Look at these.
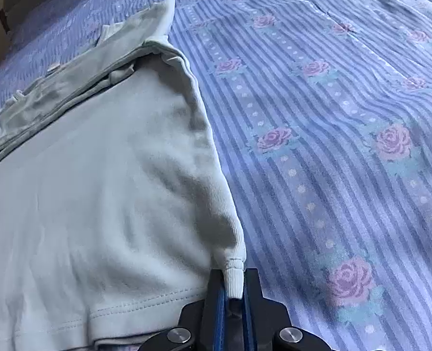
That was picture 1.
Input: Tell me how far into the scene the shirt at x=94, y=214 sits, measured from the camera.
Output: 17.9 cm.
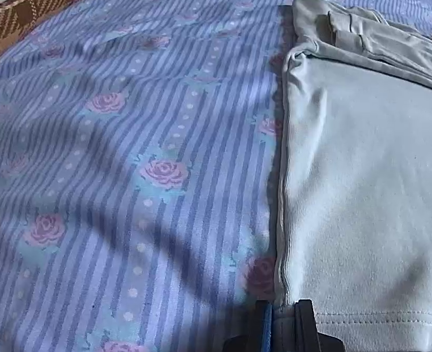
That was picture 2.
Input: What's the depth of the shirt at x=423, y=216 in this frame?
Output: 14.7 cm.
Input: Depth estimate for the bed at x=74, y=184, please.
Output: 15.3 cm.
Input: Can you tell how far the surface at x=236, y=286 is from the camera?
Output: 12.1 cm.
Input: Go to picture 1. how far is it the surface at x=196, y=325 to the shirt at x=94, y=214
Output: 12.2 cm.
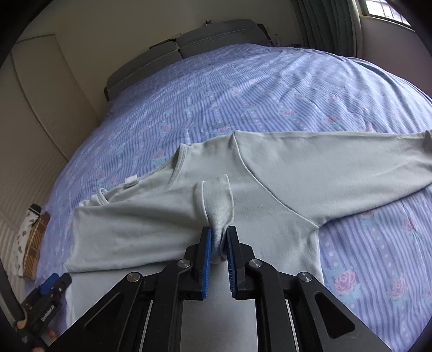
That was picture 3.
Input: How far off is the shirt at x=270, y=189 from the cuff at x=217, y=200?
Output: 5.0 cm.
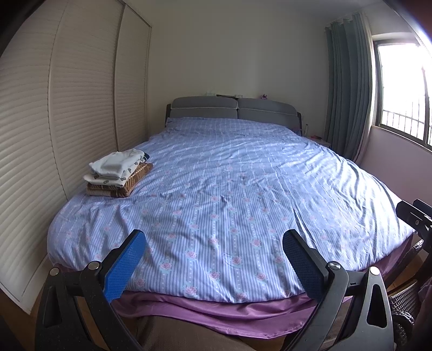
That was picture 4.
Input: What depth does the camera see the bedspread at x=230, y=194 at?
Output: 55.8 cm.
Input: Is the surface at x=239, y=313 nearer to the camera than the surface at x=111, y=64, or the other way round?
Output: The surface at x=239, y=313.
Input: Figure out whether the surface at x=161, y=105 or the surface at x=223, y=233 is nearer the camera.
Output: The surface at x=223, y=233.
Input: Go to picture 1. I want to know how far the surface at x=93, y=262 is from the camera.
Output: 15.8 cm.
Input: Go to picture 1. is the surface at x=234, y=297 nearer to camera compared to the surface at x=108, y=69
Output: Yes.
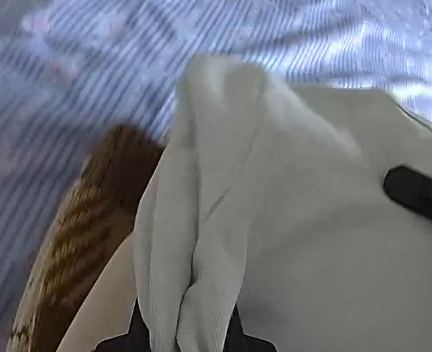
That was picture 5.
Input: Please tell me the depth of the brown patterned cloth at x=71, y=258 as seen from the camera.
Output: 16.6 cm.
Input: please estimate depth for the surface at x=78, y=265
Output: 16.6 cm.
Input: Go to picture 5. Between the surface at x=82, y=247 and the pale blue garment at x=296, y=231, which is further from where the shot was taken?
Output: The surface at x=82, y=247.
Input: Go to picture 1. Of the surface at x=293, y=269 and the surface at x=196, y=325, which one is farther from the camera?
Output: The surface at x=293, y=269.
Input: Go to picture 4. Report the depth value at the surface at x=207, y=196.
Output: 54.3 cm.
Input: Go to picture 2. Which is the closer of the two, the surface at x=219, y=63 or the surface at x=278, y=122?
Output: The surface at x=278, y=122.
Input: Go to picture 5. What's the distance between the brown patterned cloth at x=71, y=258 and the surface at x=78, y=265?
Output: 0.5 cm.
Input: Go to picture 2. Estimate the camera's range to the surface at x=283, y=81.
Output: 21.7 cm.
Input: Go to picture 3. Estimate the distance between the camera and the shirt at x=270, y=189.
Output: 15.1 cm.
